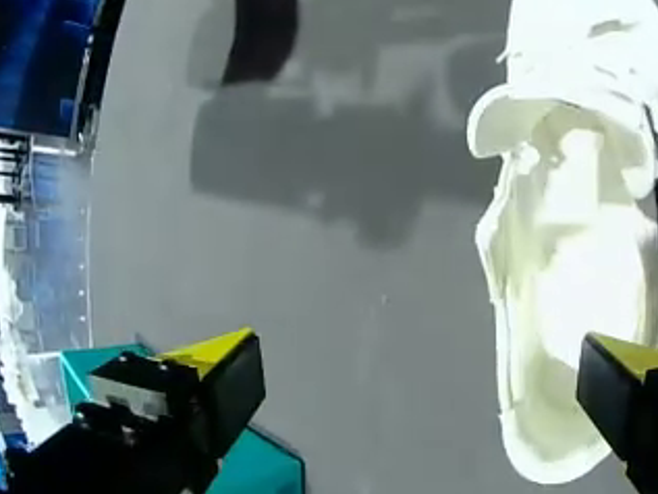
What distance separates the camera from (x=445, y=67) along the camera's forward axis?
29.4 cm

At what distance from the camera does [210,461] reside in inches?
3.37

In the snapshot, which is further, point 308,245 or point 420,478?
point 308,245

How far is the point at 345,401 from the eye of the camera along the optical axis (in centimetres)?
37.3

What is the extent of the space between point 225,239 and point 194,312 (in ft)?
0.384

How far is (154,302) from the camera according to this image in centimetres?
60.2

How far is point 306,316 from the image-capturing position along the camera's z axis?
1.301ft

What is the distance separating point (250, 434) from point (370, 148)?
0.334m

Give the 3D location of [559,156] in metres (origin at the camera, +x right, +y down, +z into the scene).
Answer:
(0.096, -0.037, 0.163)

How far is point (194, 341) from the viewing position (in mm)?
532

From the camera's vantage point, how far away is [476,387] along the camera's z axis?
292 millimetres

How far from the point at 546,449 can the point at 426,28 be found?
29.7cm

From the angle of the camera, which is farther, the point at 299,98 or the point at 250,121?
the point at 250,121

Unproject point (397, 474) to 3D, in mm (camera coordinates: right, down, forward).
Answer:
(47, 199, 344)

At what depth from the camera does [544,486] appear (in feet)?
0.851

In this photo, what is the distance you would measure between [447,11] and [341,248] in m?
0.207

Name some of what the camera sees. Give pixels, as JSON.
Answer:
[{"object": "shoe", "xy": [588, 206]}]

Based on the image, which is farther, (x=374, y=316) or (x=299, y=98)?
(x=299, y=98)
